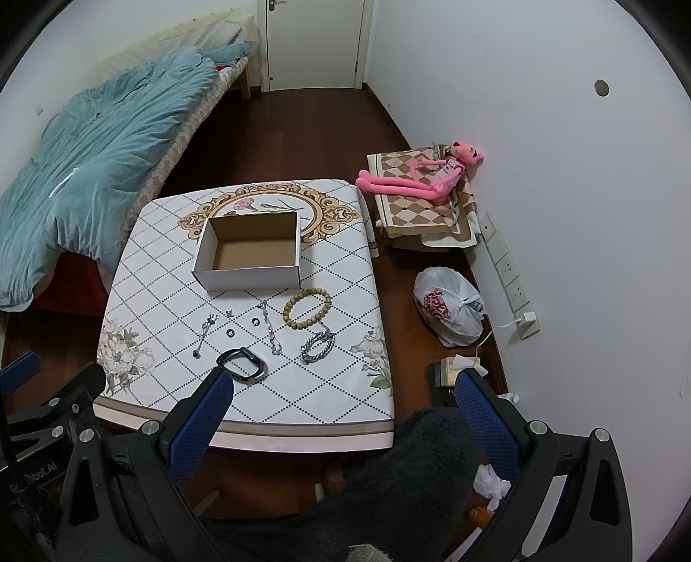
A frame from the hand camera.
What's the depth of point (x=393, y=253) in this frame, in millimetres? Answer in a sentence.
The camera is 1050 mm from point (x=393, y=253).
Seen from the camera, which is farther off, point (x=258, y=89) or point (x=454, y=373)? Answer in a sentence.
My answer is point (x=258, y=89).
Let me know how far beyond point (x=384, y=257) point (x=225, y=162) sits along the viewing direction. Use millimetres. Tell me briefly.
245 mm behind.
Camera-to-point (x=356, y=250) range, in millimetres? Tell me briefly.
505 mm.
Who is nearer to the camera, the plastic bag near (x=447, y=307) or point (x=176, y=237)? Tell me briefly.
point (x=176, y=237)
